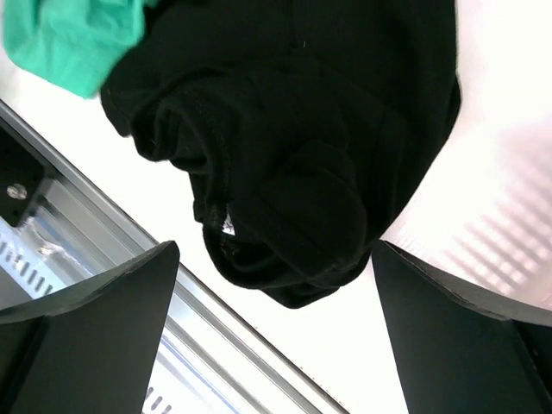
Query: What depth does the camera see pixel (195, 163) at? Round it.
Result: 9 inches
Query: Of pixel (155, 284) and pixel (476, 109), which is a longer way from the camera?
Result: pixel (476, 109)
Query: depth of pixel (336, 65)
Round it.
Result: 8 inches
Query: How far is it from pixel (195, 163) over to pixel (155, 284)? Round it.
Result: 5 inches
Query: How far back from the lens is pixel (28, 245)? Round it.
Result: 12 inches
